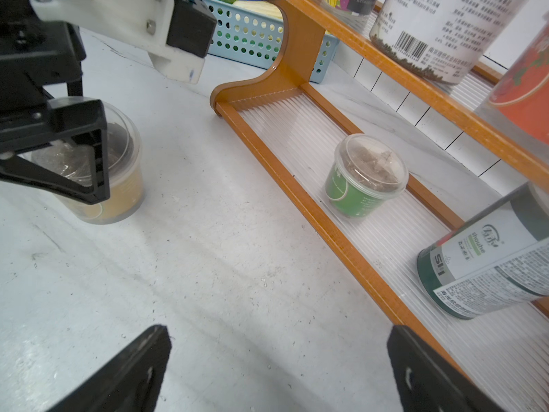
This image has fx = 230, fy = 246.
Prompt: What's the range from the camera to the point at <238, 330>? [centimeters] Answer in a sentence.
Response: Relative to the camera, the point at <238, 330> sits at a depth of 19.6 centimetres.

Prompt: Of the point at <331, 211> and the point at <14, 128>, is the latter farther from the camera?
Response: No

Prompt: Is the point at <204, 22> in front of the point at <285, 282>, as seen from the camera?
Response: Yes

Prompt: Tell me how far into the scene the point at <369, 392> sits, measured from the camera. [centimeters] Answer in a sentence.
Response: From the lens, the point at <369, 392> is about 19.0 centimetres away.

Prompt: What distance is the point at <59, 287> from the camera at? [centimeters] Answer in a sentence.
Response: The point at <59, 287> sits 18.6 centimetres from the camera.

